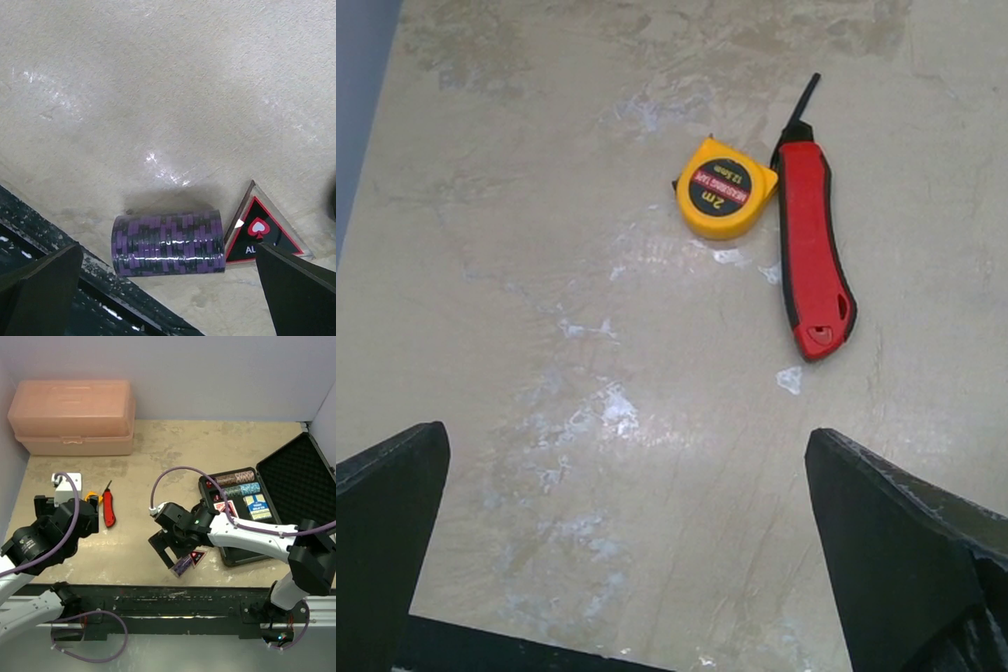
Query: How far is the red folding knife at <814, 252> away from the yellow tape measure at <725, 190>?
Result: 69mm
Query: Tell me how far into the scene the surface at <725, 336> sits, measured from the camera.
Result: 388mm
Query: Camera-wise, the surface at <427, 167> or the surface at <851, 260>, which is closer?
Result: The surface at <851, 260>
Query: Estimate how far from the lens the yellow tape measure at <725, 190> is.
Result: 386mm
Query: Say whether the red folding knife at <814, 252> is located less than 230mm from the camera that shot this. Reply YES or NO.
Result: NO
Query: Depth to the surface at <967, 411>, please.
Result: 356mm
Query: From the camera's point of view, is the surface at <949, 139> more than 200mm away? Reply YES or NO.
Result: YES
